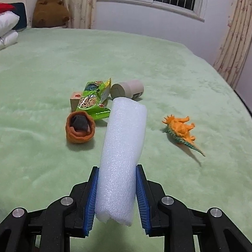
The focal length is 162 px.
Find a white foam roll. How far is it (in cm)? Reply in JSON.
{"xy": [122, 155], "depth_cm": 12.0}
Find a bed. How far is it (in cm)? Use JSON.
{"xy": [12, 124], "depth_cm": 28.0}
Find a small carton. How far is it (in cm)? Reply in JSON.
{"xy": [75, 98], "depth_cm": 32.6}
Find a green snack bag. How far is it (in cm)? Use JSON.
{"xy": [94, 100], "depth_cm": 30.7}
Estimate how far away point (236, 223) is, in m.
0.168
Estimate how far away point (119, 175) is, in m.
0.111
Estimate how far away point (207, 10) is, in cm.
147.1
